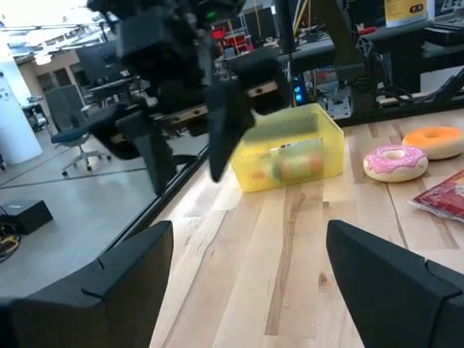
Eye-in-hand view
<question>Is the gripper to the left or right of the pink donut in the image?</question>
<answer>Left.</answer>
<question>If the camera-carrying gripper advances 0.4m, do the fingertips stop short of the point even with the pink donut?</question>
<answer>No.</answer>
